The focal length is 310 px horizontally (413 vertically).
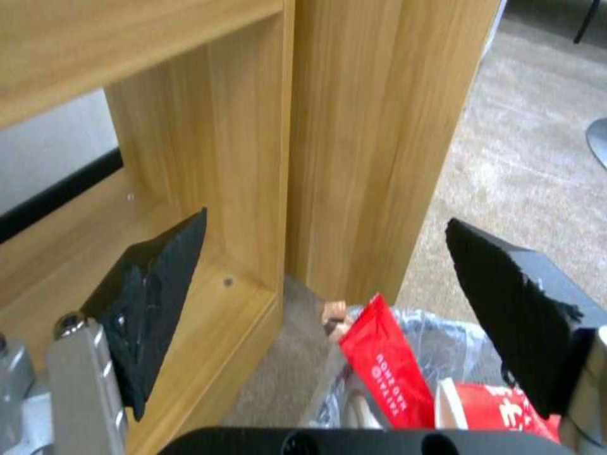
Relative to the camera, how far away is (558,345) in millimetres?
75

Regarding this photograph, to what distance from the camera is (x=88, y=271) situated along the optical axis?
18.89 inches

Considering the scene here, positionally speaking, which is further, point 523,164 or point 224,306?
point 523,164

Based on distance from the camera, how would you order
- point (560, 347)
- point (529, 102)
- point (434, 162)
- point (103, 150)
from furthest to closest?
point (529, 102) → point (103, 150) → point (434, 162) → point (560, 347)

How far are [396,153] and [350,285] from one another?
20.6 cm

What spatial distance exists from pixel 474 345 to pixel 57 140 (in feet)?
2.514

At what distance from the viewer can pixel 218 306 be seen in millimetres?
446

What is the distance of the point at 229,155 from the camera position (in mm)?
431

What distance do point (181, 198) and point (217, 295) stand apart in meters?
0.178

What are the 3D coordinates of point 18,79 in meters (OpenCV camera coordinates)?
(-0.137, -0.055, 0.145)

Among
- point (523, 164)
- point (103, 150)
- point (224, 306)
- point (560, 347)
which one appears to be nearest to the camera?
point (560, 347)

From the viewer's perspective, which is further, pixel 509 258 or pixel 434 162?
pixel 434 162

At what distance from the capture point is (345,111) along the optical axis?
0.421 metres

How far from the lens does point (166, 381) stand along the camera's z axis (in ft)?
1.251

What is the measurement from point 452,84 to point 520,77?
1354mm

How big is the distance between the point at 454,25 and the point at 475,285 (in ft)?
0.941

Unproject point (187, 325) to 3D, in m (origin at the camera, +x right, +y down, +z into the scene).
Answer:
(-0.160, 0.097, 0.425)

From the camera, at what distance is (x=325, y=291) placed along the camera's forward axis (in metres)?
0.573

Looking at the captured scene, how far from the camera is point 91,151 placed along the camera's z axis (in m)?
0.668

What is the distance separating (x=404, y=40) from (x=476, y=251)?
294 mm

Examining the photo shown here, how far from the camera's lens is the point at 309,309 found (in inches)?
22.08

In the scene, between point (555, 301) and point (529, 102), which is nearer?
point (555, 301)

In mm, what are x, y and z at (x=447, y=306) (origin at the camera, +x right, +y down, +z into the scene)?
(296, 114, 627)
